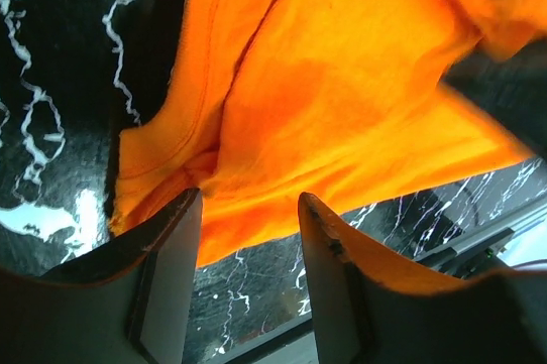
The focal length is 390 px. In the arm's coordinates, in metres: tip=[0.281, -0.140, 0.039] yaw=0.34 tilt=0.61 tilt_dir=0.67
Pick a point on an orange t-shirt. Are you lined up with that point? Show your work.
Orange t-shirt: at (334, 86)
Where the gripper would land if lowered straight down: (228, 176)
Gap right in the image: about 0.055 m
Gap up in the image: about 0.024 m
Image right, in the arm's axes = (cos(yaw), sin(yaw)) = (cos(0.34), sin(0.34)) = (0.943, 0.333)
Image up, in the arm's axes = (-sin(yaw), cos(yaw)) = (-0.333, 0.943)
Move = gap right * image right + gap up * image up = 0.055 * (0.943, 0.333) + 0.024 * (-0.333, 0.943) = (0.044, 0.041) m
Target = tip + move = (0.281, -0.140) + (0.044, 0.041) = (0.325, -0.099) m
Distance to move = sqrt(0.044^2 + 0.041^2) = 0.060 m
Lined up (within 0.02 m)? 0.060 >= 0.02, so no
